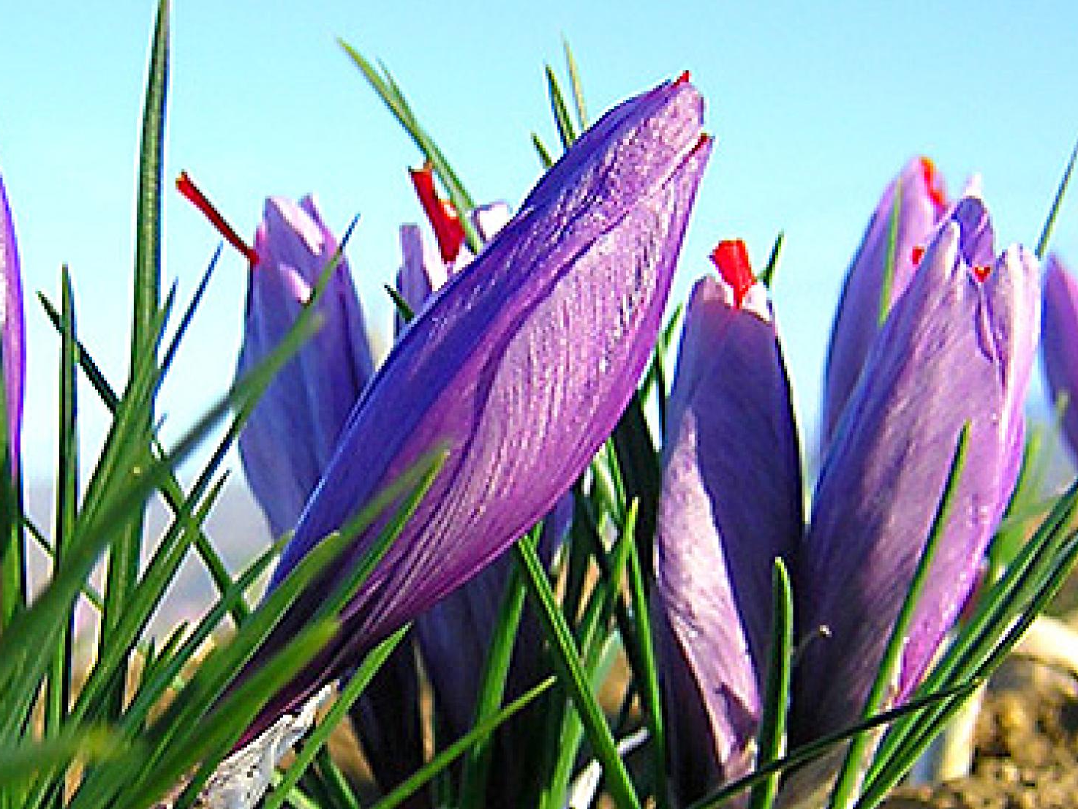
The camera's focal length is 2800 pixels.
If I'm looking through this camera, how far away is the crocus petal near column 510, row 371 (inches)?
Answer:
6.7
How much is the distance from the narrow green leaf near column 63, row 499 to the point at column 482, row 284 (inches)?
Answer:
1.2
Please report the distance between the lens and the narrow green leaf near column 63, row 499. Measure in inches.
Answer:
7.1
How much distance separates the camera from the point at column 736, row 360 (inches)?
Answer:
8.6
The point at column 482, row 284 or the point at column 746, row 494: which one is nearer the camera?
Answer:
point at column 482, row 284
